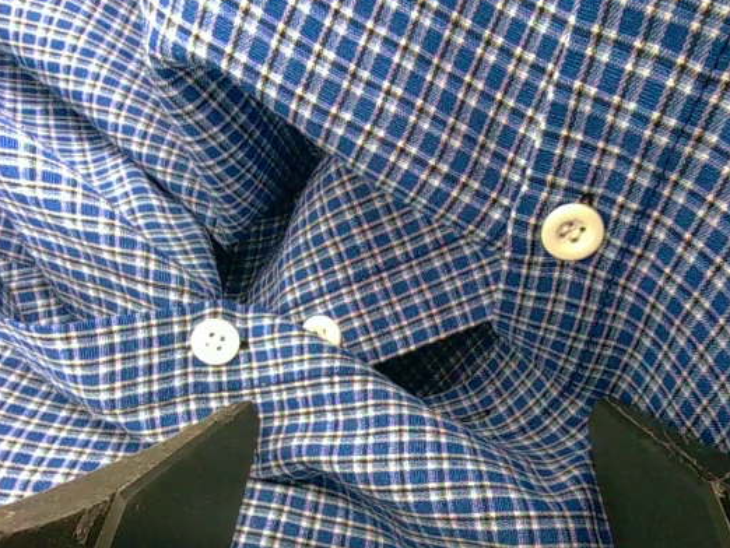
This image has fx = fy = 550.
The side of the image the shirt at (420, 137) must move toward to reach the button at (214, 340) is the left.
In this shot, the vertical image direction of the button at (214, 340) with respect to the shirt at (420, 137) is down.
